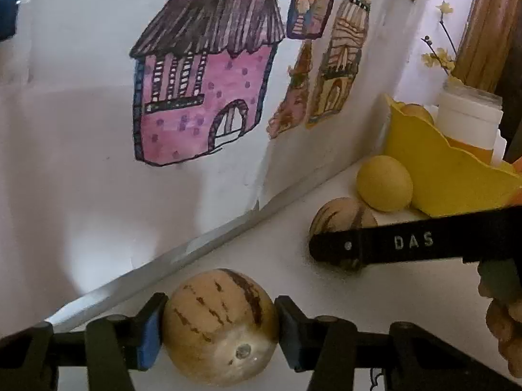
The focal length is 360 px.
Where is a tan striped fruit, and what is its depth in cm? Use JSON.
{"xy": [218, 321], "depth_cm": 12.3}
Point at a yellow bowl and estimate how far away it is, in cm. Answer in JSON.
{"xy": [450, 181], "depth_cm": 31.1}
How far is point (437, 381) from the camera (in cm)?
5.9
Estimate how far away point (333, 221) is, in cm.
23.2
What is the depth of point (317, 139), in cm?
25.8
